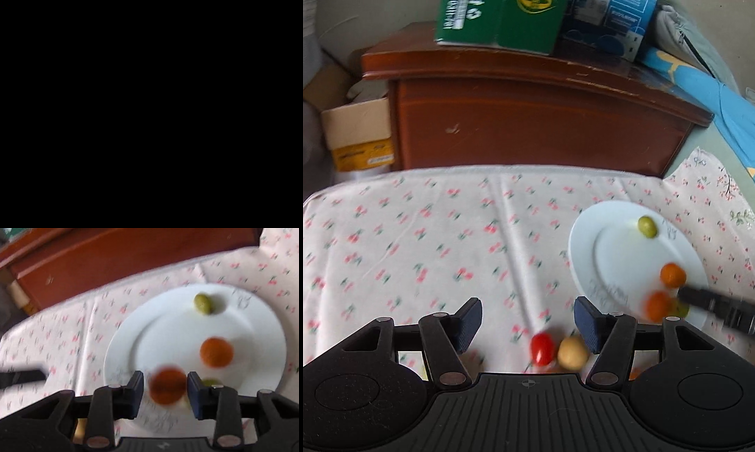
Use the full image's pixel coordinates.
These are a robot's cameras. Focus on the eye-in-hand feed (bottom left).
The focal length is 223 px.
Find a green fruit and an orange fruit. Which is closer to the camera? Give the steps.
Green fruit: pixel (203, 303), depth ≈ 26.6 cm
Orange fruit: pixel (216, 352), depth ≈ 20.7 cm
Depths: 20.7 < 26.6
Answer: orange fruit
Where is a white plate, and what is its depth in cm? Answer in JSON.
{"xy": [261, 332], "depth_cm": 22.6}
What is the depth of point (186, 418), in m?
0.188
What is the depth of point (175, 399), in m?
0.135
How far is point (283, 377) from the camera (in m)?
0.193
